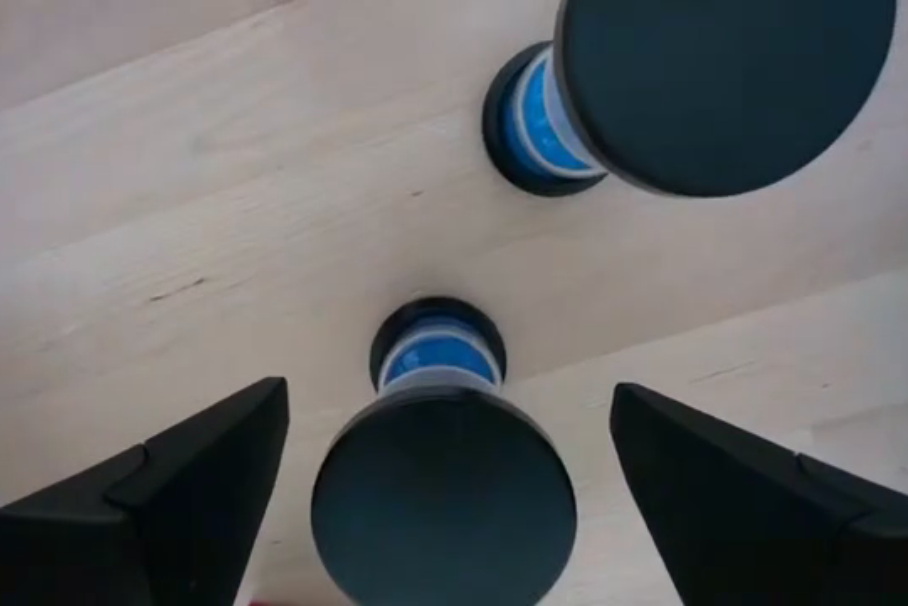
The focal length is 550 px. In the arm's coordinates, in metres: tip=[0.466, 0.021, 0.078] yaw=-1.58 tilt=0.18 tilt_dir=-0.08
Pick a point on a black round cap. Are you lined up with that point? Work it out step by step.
Black round cap: at (715, 86)
Where the gripper would land: (447, 403)
Gap right in the picture ≈ 0.035 m
Gap up in the picture ≈ 0.055 m
Picture right, in the arm's axes = (cos(yaw), sin(yaw)) = (cos(-1.58), sin(-1.58)) = (-0.009, -1.000)
Picture up, in the arm's axes = (-sin(yaw), cos(yaw)) = (1.000, -0.009)
Move = gap right * picture right + gap up * picture up = 0.035 * (-0.009, -1.000) + 0.055 * (1.000, -0.009) = (0.055, -0.035) m
Target = tip + move = (0.466, 0.021) + (0.055, -0.035) = (0.521, -0.014) m
Length of the move = sqrt(0.055^2 + (-0.035)^2) = 0.065 m
Lined up (within 0.02 m)? 0.065 >= 0.02, so no
